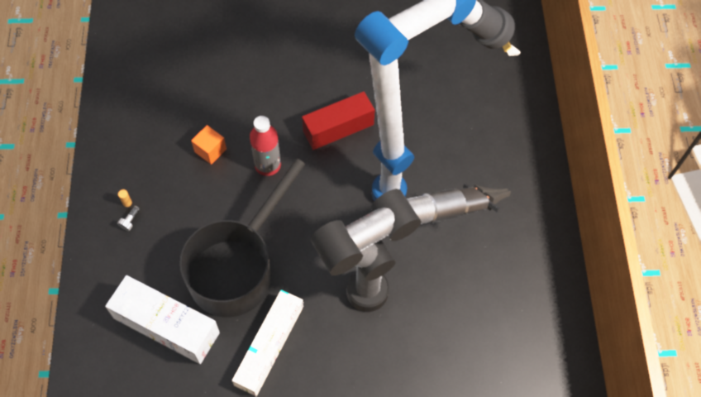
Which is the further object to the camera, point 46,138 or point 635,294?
point 46,138

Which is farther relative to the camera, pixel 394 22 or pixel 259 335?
pixel 259 335

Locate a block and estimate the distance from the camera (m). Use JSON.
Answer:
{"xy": [209, 145], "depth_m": 1.876}

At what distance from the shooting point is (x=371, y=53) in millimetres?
1331

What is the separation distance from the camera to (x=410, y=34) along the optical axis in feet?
4.492

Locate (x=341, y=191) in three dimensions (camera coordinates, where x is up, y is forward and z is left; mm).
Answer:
(15, 1887, 18)

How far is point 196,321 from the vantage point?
5.507 feet

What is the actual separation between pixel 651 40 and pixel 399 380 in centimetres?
197.3

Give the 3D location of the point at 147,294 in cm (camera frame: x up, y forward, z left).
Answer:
(-18.2, 170.1, 38.7)

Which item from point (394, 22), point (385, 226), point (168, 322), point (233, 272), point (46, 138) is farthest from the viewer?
point (46, 138)

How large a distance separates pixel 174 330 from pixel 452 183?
65.7cm

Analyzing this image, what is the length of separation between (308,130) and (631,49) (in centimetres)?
170.4

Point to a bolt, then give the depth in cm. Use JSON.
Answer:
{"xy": [128, 219], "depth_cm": 182.9}

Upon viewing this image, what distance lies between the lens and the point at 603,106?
5.596ft

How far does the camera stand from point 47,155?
115.07 inches

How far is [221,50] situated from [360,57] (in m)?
0.317

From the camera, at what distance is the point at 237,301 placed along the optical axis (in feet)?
5.532

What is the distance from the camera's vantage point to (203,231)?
5.759 feet

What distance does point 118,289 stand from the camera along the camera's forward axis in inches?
67.09
